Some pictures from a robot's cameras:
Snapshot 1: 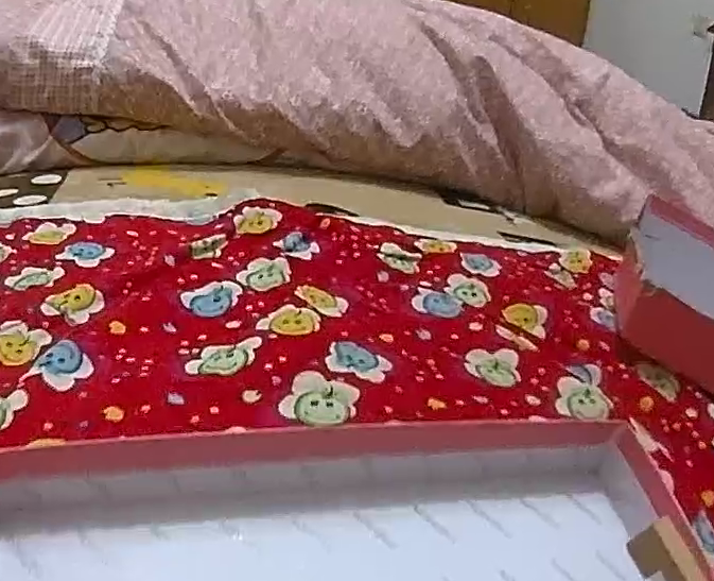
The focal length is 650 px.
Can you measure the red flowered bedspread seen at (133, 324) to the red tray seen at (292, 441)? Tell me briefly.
Best guess: 154 mm.
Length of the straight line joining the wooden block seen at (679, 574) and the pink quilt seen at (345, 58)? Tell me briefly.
Close to 657 mm.
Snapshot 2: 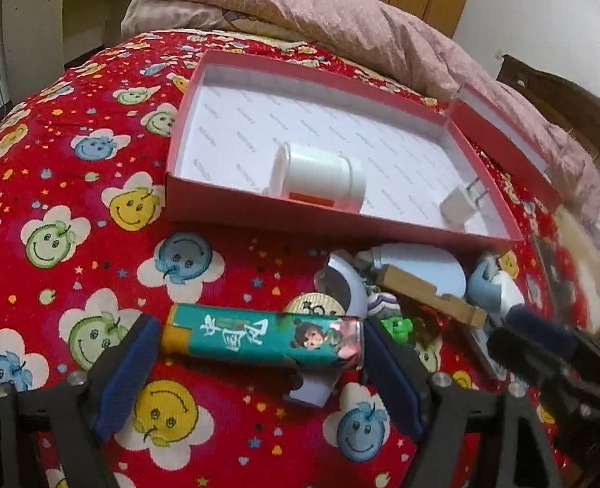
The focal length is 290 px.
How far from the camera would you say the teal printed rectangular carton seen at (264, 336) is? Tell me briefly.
Roughly 106 mm.
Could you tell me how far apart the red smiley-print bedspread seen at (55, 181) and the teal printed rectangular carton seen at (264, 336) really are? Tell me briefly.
About 147 mm.
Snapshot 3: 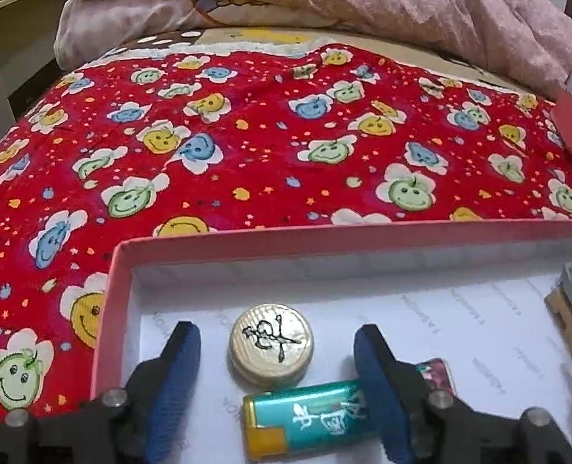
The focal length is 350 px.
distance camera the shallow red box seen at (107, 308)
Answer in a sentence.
It's about 100 mm away.
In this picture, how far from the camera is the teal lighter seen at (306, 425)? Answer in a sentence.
It's 101 mm away.
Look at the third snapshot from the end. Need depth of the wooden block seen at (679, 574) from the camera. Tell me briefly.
138 mm or so.
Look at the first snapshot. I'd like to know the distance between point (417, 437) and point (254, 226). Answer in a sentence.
They're about 267 mm apart.
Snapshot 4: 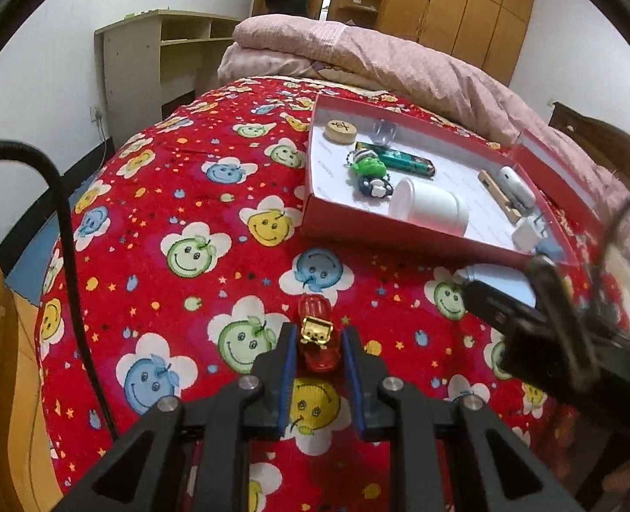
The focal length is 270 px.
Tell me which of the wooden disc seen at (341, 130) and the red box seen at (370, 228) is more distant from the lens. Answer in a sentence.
The wooden disc is the more distant one.
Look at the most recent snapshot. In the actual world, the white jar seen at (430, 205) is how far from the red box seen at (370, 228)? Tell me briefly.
Somewhere around 39 mm.
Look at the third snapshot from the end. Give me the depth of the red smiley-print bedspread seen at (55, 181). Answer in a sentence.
It's roughly 122 mm from the lens.
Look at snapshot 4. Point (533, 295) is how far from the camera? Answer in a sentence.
Point (533, 295) sits about 154 mm away.
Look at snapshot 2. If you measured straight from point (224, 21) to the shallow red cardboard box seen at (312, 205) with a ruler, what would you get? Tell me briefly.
About 684 mm, straight-line.
